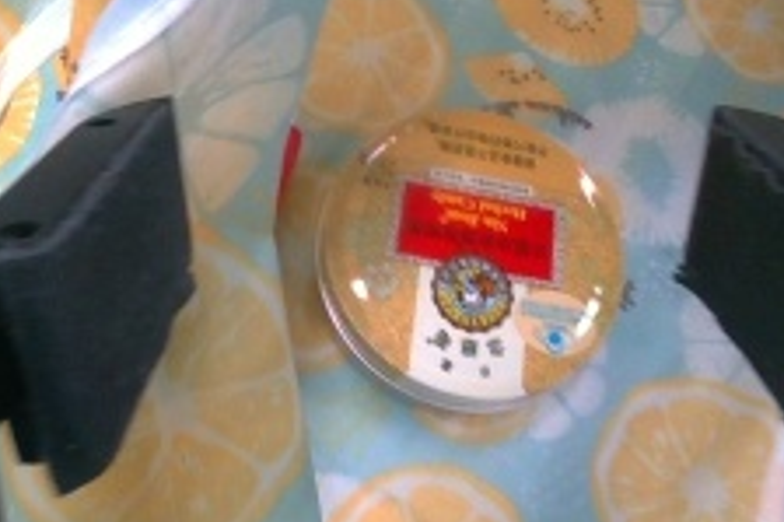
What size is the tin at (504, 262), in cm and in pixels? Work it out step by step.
Physical size ≈ 6.9 cm
Edges: (320, 262), (621, 262)
Apparent size = 621 - 320 = 301 px
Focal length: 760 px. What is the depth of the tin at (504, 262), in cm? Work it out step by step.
Distance from the camera = focal length × physical size / apparent size = 760 × 6.9 / 301 = 17.4 cm
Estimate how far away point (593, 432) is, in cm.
18.3
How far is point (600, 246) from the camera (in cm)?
17.7
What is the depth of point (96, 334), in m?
0.080
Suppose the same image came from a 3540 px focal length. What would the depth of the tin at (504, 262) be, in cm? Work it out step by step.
Distance from the camera = focal length × physical size / apparent size = 3540 × 6.9 / 301 = 81.1 cm
